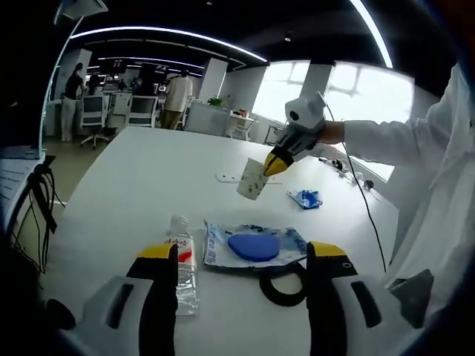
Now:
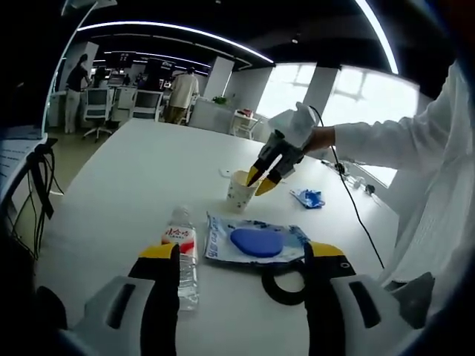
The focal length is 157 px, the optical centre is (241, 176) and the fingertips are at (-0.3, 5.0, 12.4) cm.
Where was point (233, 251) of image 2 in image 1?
[231, 257]
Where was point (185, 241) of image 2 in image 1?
[183, 250]
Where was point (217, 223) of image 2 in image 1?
[215, 230]
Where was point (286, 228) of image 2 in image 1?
[282, 231]
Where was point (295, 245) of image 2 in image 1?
[291, 248]
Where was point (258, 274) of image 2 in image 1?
[256, 278]
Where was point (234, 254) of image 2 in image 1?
[232, 259]
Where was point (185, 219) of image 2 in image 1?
[182, 228]
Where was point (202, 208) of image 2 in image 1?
[200, 215]
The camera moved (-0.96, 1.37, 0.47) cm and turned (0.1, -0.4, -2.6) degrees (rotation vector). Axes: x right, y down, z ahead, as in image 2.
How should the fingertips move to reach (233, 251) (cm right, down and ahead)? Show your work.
In image 1: (231, 257)
Lens distortion: small
Without the rotation = (231, 257) rotated by (-0.1, 0.4, 2.6) degrees = (228, 257)
Disparity in y = 257 - 251 = 6 px, too small to triangulate
Depth by eye ≈ 24.7 cm
Right of the camera ≈ -1.5 cm
Down from the camera ≈ 13.0 cm
From the fingertips = (right, down, depth) - fingertips = (-1.5, 13.0, 24.7) - (-0.3, 5.0, 12.4) = (-1.2, 8.0, 12.3) cm
If I closed now, would that point be between the fingertips? no
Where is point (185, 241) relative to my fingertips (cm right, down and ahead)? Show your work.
In image 1: (183, 250)
Lens distortion: too large to triangulate
Depth by eye ≈ 18.4 cm
Right of the camera ≈ -7.5 cm
Down from the camera ≈ 8.6 cm
From the fingertips = (right, down, depth) - fingertips = (-7.5, 8.6, 18.4) - (-0.3, 5.0, 12.4) = (-7.2, 3.6, 6.0) cm
If I closed now, would that point be between the fingertips? no
